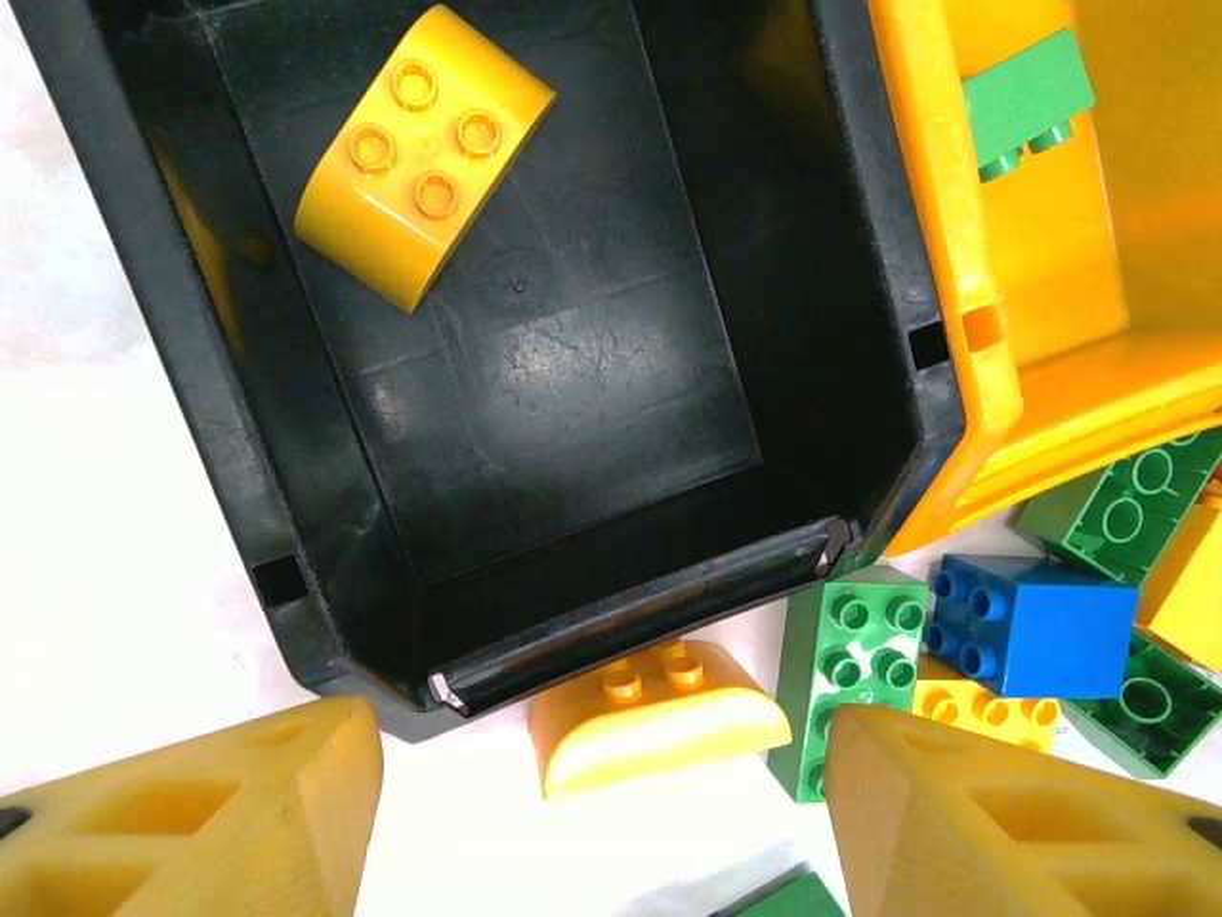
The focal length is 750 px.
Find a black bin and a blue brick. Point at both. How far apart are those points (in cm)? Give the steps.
Black bin: at (663, 400), depth ≈ 19.9 cm
Blue brick: at (1033, 629), depth ≈ 19.8 cm
Offset across the image ≈ 11.6 cm
Depth offset = 19.9 - 19.8 = 0.1 cm
Straight-line distance = √(offset across the image² + depth offset²) = √(11.6² + 0.1²) = 11.6 cm
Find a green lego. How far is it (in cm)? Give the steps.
Position in the image: (854, 625)
Opposite edges: (780, 674), (912, 694)
Apparent span = √((912 - 780)² + (694 - 674)²) = 134 px
Physical span ≈ 3.6 cm
Distance from the camera = focal length × physical span / apparent span = 750 × 3.6 / 134 = 20.1 cm
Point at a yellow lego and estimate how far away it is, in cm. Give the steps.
Position in the image: (422, 151)
Opposite edges: (344, 269), (494, 45)
Apparent span = √((494 - 344)² + (269 - 45)²) = 270 px
Physical span ≈ 6.0 cm
Distance from the camera = focal length × physical span / apparent span = 750 × 6.0 / 270 = 16.7 cm
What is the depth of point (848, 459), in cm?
15.8
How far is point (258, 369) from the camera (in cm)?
12.1
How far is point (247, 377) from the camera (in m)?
0.114
